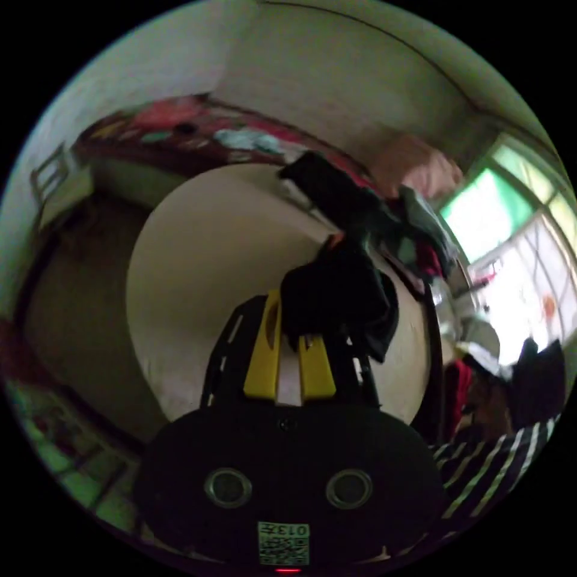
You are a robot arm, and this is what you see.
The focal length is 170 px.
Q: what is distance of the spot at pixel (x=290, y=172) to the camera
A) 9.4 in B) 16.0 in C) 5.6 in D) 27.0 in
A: B
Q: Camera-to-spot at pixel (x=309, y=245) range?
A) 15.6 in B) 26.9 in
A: A
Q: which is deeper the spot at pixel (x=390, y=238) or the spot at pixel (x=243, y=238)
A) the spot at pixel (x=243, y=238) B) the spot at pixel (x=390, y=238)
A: B
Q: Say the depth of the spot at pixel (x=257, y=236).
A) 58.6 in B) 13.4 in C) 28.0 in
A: B
